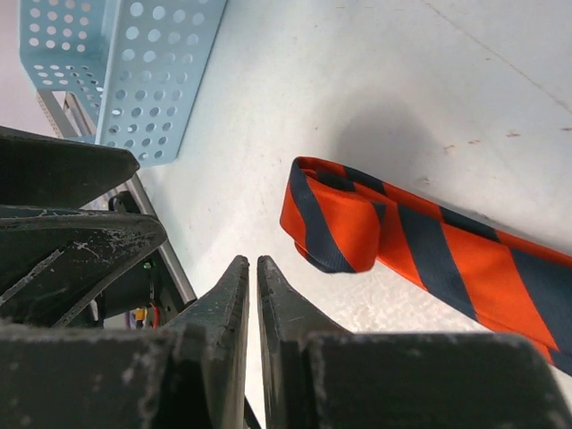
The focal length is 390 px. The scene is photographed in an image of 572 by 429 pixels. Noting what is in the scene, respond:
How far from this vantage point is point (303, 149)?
24.9 centimetres

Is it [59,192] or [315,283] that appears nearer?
[59,192]

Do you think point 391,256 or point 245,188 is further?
point 245,188

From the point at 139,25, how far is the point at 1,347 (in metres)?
0.253

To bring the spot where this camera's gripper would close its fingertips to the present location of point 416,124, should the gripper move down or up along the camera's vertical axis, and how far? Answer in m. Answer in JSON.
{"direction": "up", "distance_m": 0.063}

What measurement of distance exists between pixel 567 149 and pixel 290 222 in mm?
126

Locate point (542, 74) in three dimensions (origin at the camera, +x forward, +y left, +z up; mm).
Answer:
(160, -101, 56)

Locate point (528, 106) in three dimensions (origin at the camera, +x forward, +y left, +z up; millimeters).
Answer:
(165, -99, 44)

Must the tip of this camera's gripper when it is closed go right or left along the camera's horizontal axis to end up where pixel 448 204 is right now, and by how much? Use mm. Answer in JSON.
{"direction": "right", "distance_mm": 92}

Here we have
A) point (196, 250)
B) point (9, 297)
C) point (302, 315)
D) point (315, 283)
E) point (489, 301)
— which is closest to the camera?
point (302, 315)

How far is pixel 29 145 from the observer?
17.5cm

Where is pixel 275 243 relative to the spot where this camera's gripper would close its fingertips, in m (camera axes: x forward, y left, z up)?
(0.133, -0.006, -0.003)

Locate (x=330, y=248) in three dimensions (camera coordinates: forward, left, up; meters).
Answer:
(0.187, -0.021, -0.016)

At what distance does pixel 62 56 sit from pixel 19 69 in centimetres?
12.3

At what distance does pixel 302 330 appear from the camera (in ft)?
0.254

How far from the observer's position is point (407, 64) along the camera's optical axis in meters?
0.196

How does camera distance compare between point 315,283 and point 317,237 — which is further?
point 315,283

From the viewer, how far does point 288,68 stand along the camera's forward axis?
0.247 metres

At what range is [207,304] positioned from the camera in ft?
0.308

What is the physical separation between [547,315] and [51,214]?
19.5 centimetres

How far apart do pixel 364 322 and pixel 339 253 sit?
76 mm

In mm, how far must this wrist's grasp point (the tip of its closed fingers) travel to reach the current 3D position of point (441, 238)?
96

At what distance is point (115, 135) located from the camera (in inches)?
11.16

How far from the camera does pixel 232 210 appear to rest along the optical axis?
0.310m

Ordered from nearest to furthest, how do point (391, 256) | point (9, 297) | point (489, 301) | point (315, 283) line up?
point (9, 297)
point (489, 301)
point (391, 256)
point (315, 283)

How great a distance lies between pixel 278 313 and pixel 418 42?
0.161 m

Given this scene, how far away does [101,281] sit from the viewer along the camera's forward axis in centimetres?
14.8
